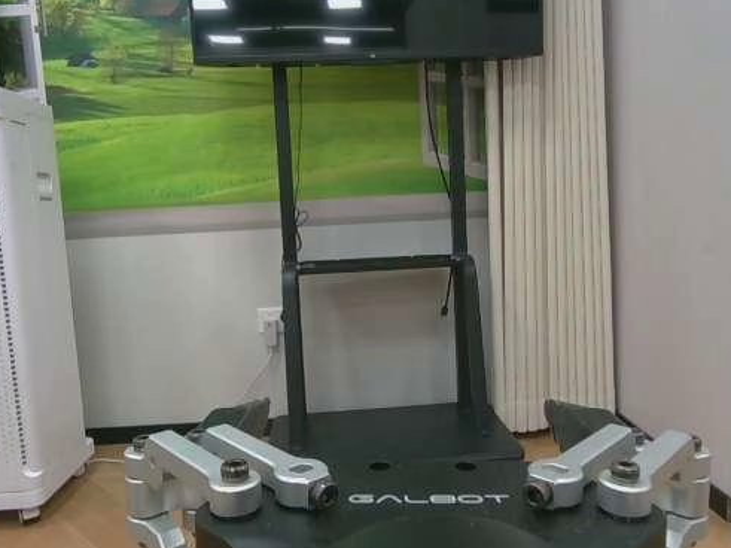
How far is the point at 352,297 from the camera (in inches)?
74.96

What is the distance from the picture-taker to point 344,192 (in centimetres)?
186.5

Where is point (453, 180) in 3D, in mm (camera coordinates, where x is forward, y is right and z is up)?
(1756, 266, 281)

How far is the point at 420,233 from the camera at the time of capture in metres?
1.887

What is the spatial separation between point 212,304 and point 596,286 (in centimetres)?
121.0

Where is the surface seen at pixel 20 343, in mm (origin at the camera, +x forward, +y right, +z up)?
(1387, -814, -164)

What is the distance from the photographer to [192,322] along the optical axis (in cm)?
190.7

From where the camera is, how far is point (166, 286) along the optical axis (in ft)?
6.205

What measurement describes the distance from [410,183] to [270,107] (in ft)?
1.635

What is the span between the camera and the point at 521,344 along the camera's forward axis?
69.90 inches

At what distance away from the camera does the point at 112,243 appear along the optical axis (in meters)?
1.870

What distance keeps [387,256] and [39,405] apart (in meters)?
1.002

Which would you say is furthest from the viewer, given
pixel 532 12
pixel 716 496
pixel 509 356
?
pixel 509 356

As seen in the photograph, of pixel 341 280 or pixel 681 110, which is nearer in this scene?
pixel 681 110

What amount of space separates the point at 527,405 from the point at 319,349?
0.686m

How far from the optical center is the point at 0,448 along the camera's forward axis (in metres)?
1.401

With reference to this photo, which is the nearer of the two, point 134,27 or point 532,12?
point 532,12

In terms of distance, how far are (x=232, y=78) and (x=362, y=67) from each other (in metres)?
0.403

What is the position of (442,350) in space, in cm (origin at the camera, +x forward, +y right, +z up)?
(193.3, 25.8, -25.5)

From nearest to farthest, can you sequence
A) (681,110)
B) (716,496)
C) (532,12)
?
(716,496) < (681,110) < (532,12)

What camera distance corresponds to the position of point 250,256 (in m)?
1.885

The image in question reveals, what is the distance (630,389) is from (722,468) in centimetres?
47.6

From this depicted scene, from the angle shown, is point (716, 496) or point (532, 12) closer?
point (716, 496)
